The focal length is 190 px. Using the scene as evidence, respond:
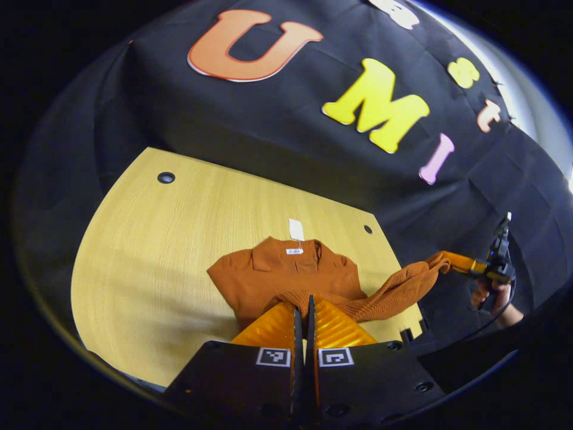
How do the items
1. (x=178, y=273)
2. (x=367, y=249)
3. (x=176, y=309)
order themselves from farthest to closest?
(x=367, y=249) > (x=178, y=273) > (x=176, y=309)

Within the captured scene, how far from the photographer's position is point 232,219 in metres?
0.49

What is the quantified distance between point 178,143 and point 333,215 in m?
0.62

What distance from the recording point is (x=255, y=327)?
9.3 cm

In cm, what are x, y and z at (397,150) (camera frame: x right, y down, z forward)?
(39.2, -27.1, 56.9)

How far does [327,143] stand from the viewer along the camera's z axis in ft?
1.76

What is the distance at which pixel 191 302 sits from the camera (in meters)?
0.30

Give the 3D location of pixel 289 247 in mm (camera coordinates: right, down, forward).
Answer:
(8, 96, 490)

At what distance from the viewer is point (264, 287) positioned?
1.233 feet

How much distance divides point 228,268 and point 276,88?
19.52 inches

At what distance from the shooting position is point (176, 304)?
0.28 meters

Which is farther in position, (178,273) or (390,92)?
(390,92)

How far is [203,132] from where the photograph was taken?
0.45 meters

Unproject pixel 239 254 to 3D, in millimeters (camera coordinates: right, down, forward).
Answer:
(-109, 99, 416)

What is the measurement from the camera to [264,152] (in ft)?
1.77

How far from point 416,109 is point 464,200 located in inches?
30.50

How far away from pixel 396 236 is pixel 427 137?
77.4cm

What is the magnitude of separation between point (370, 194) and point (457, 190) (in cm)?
66.9

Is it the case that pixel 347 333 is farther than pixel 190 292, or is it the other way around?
pixel 190 292

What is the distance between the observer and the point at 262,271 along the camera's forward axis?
410 mm

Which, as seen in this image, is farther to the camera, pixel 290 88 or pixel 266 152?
pixel 266 152

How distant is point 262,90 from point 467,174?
1.14 metres

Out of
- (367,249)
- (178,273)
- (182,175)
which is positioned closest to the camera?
(178,273)
